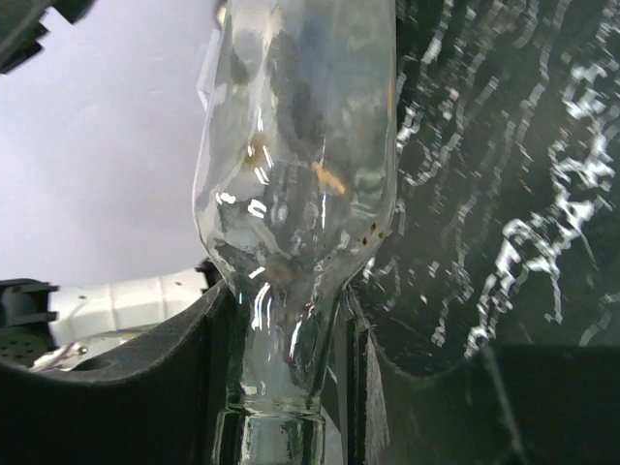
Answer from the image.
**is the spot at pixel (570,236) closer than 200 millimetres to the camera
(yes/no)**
No.

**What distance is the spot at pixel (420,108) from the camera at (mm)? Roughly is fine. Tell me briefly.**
Close to 482 millimetres.

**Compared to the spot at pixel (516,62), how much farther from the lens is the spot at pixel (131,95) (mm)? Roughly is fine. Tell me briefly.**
By about 355 millimetres.

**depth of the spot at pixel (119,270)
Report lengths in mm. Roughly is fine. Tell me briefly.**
Looks like 869 millimetres.

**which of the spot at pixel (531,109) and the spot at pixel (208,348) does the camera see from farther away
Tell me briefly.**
The spot at pixel (531,109) is further.

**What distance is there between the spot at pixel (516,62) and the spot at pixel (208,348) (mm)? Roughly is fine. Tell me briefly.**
They're about 401 millimetres apart.

